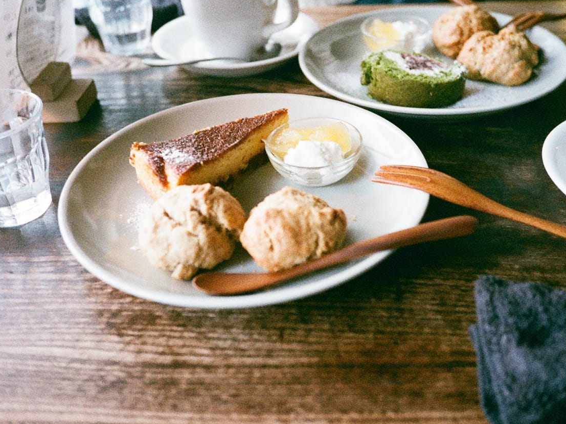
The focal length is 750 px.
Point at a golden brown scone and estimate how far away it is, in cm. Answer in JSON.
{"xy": [292, 230], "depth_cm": 40.2}
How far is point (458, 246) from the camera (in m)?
0.430
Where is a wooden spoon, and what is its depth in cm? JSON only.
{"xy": [335, 257], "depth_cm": 39.8}
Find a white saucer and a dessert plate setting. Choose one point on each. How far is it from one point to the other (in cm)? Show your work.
White saucer: at (191, 48), depth ~ 67.7 cm
Dessert plate setting: at (127, 202), depth ~ 47.5 cm
Difference across the image ~ 13.6 cm
Depth difference = 67.7 - 47.5 = 20.2 cm
Total distance = sqrt(difference across the image**2 + depth difference**2) = sqrt(13.6**2 + 20.2**2) = 24.4 cm
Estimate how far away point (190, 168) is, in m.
0.467
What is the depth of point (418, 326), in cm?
38.8
